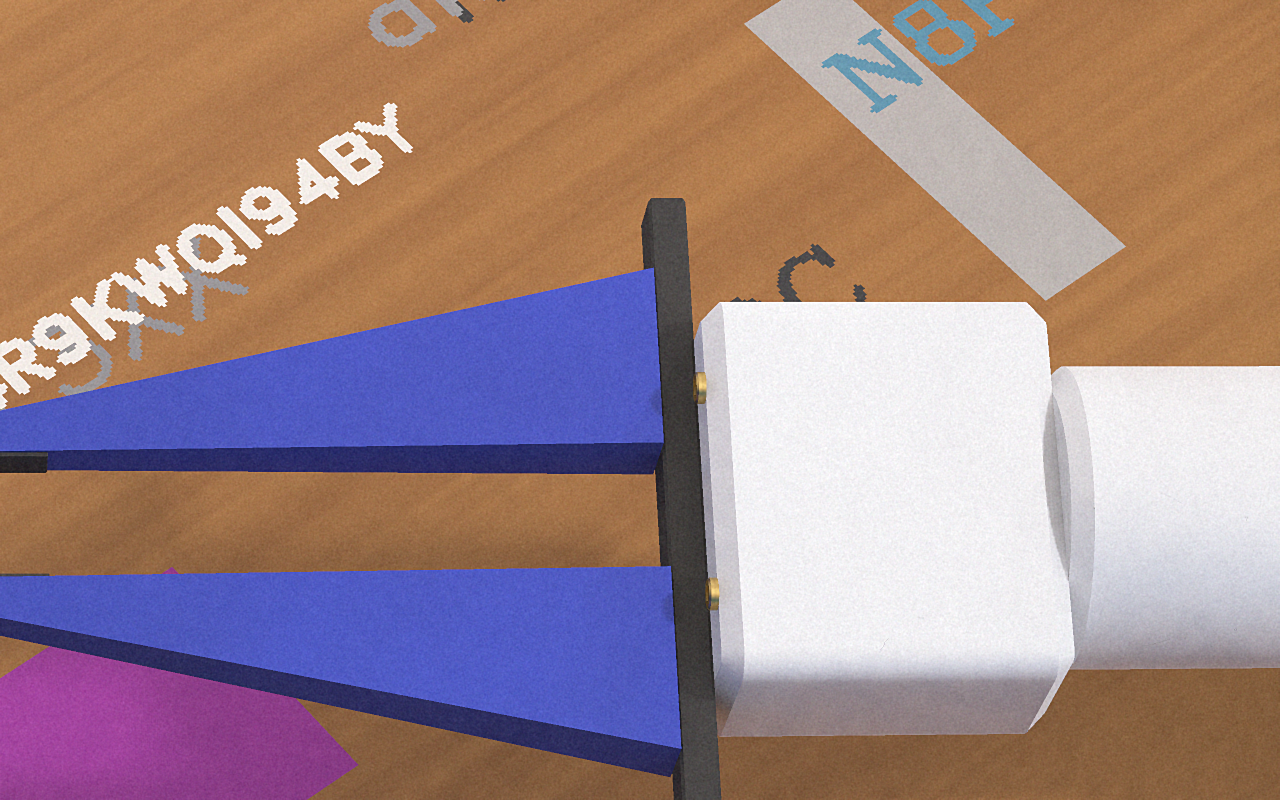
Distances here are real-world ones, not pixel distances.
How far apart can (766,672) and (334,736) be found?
0.118 m

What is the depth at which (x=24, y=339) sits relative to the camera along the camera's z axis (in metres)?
0.991

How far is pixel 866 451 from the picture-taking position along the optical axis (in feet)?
2.827

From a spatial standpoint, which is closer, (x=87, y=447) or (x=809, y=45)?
(x=87, y=447)

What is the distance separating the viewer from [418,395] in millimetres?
868

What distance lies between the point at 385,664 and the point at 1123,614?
11.4 cm

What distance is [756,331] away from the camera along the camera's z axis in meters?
0.867

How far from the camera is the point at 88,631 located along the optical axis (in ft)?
2.783

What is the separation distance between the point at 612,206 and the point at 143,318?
0.285ft

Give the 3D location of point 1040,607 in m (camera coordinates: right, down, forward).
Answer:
(0.061, 0.032, 0.855)

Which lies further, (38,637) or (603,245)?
(603,245)

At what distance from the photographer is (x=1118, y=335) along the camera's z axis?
991 mm

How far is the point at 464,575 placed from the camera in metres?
0.857

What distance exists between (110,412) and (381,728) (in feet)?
0.338

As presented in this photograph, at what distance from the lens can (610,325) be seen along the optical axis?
876 mm

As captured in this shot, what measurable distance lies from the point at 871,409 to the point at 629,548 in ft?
0.357

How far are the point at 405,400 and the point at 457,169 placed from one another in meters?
0.152

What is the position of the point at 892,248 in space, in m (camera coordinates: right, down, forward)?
(0.045, -0.027, 1.003)

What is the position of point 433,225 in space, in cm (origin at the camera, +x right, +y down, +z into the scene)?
(-3.7, -3.1, 100.6)

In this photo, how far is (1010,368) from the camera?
0.870 metres

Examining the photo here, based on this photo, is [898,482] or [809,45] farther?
[809,45]
